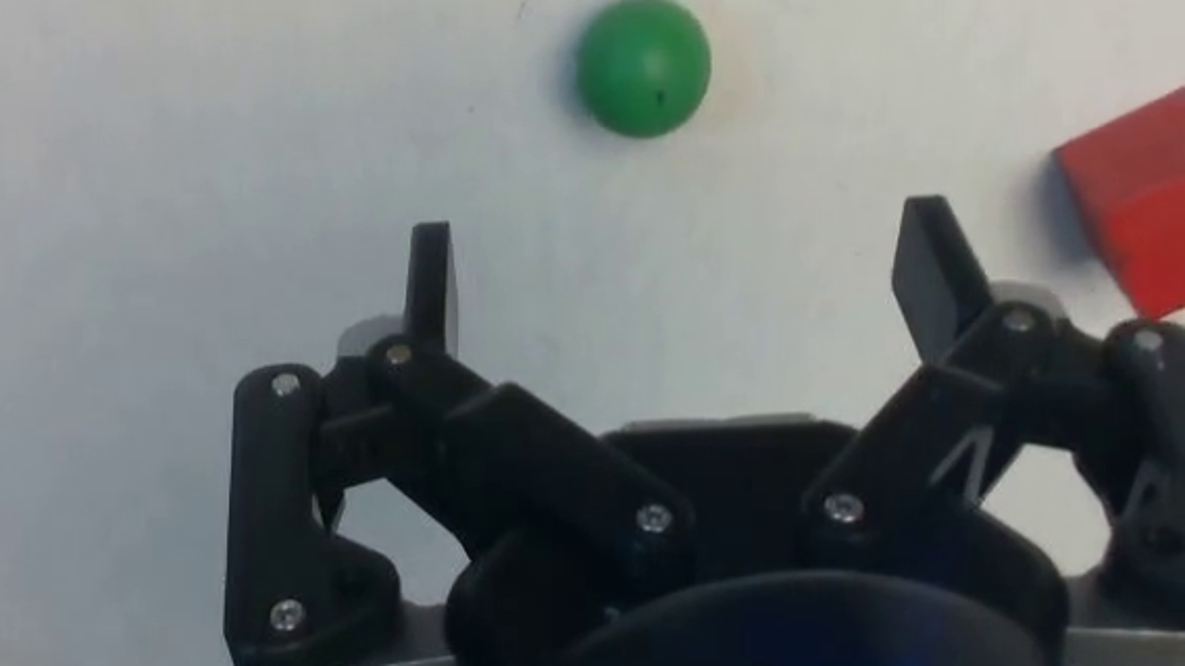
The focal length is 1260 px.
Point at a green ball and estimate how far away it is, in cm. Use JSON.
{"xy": [642, 65], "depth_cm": 39.0}
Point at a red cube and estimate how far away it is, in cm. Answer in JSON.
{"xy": [1133, 209], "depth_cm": 39.9}
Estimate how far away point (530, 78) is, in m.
0.43
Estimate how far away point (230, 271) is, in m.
0.48
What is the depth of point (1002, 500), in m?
0.53
